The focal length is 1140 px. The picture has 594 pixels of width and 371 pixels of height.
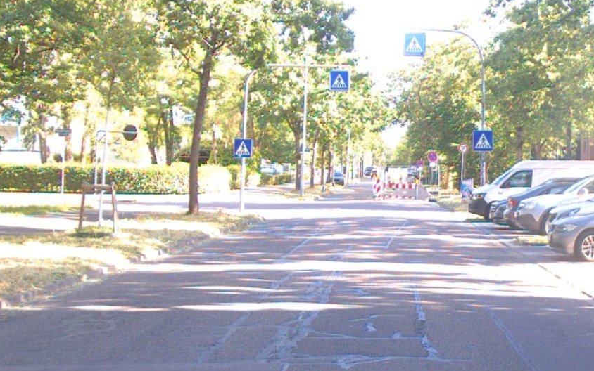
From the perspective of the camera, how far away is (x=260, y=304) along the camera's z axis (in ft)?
45.2

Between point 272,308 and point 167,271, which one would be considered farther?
point 167,271

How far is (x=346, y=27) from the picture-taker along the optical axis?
37.9 meters

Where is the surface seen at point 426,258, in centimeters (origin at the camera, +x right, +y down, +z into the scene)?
(238, 130, 2085)

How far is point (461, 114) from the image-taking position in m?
74.8

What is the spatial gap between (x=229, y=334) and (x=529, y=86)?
42.0 m

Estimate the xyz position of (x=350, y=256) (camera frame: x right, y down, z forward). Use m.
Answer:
(1.04, 1.30, 21.84)

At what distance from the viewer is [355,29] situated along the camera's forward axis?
126ft

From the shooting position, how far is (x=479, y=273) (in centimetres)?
1810

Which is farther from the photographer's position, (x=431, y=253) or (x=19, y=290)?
(x=431, y=253)

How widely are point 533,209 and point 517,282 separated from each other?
12.5 meters

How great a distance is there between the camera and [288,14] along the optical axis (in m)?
38.2

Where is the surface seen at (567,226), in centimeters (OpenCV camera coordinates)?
(518, 75, 2143)

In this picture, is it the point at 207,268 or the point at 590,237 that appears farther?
the point at 590,237

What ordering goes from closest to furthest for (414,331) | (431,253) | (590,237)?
(414,331) < (590,237) < (431,253)

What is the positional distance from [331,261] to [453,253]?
3.16 metres

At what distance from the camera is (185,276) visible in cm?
1792

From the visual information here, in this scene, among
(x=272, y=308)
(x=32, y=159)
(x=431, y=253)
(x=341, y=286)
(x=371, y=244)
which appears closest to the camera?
(x=272, y=308)

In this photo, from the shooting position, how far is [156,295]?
15007 mm

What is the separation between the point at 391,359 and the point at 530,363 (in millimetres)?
1154

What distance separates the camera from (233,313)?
42.6 ft

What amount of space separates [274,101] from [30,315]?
66.1 meters

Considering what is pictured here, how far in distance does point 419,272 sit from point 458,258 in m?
3.32
